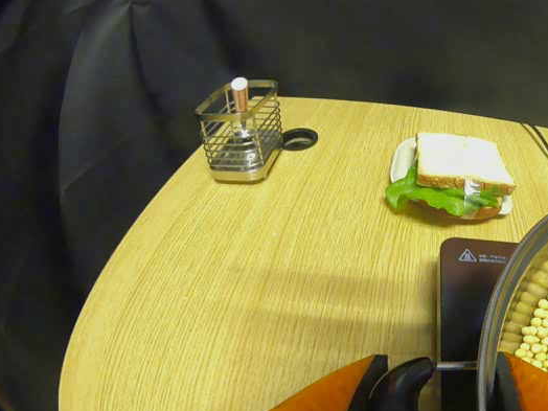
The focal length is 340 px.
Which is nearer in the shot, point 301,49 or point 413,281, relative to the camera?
point 413,281

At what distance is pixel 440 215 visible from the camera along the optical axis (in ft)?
0.96

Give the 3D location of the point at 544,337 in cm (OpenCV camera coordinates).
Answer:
(13.2, 8.2, 11.9)

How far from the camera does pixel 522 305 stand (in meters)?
0.13

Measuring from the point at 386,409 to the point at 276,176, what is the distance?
32.4cm

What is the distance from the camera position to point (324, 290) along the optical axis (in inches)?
10.08

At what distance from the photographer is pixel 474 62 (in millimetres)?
431

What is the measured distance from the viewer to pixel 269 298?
26.1 cm

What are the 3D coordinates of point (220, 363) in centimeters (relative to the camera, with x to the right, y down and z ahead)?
(-5.2, 12.6, 22.4)

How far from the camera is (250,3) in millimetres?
505

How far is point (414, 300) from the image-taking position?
0.23 metres

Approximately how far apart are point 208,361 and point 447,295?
18.1 cm

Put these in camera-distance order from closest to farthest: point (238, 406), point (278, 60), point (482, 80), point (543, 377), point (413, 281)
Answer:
point (543, 377) < point (238, 406) < point (413, 281) < point (482, 80) < point (278, 60)

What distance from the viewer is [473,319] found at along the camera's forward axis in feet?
0.51

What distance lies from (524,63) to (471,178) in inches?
13.64

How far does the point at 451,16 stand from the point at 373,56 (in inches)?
5.97

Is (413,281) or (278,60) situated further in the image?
(278,60)

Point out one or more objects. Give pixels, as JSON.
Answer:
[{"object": "flat black induction cooktop", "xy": [462, 292]}]
